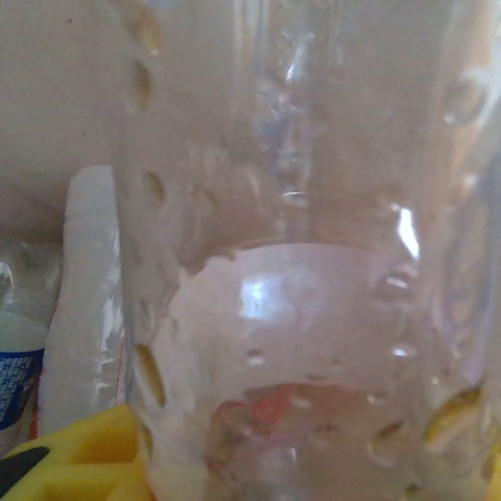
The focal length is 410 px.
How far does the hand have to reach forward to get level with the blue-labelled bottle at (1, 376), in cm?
6.7
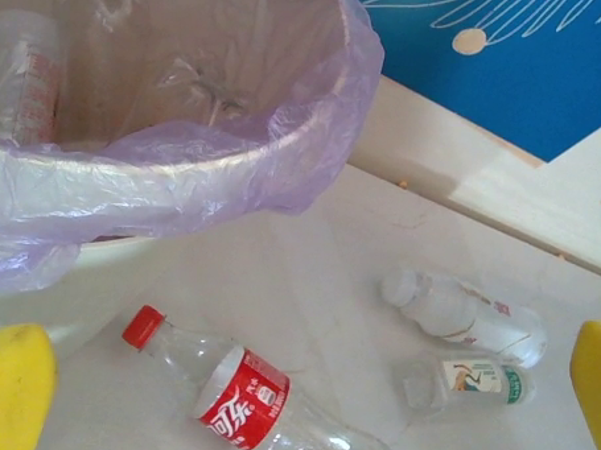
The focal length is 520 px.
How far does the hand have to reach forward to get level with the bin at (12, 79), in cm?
25.3
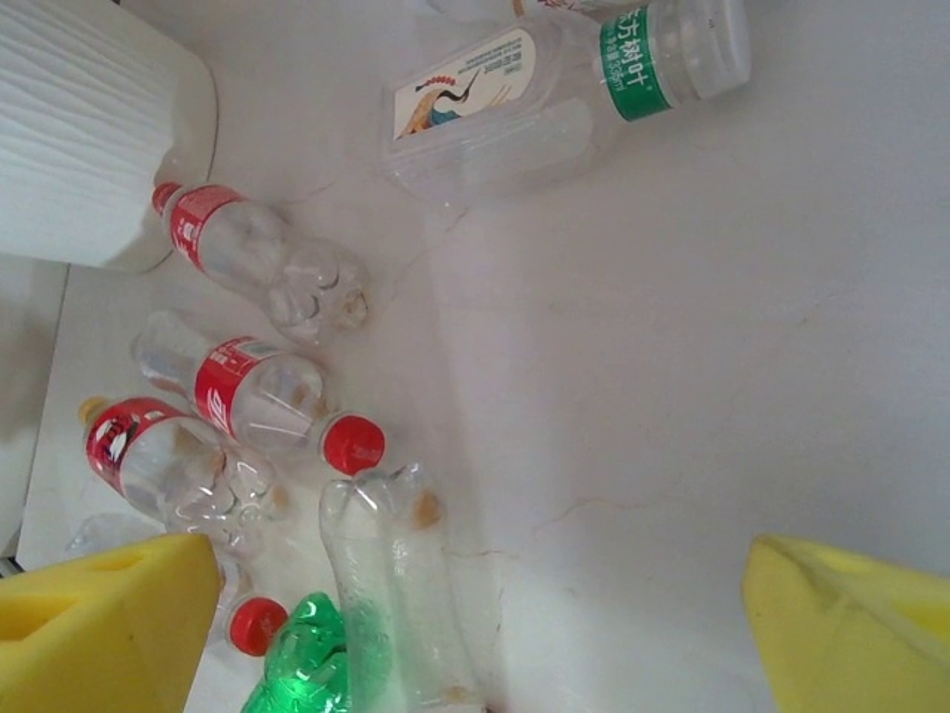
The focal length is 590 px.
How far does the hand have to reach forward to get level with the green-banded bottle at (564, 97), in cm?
18.7
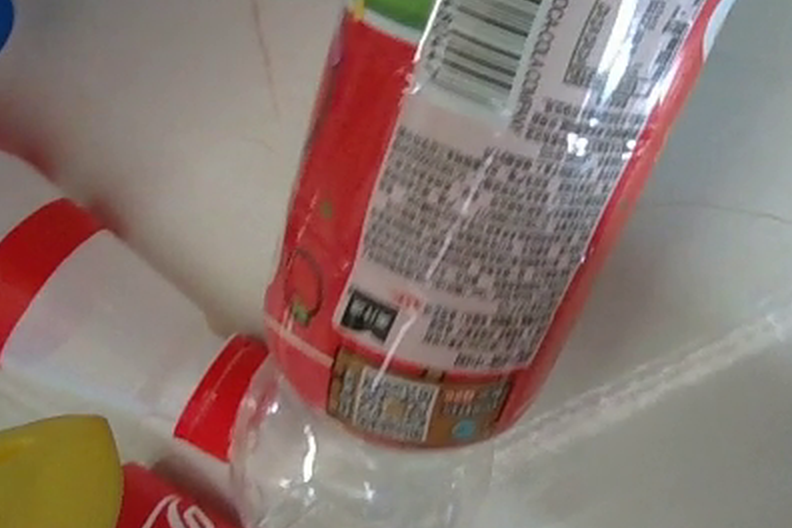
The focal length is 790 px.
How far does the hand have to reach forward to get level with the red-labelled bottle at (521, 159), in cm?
3.6
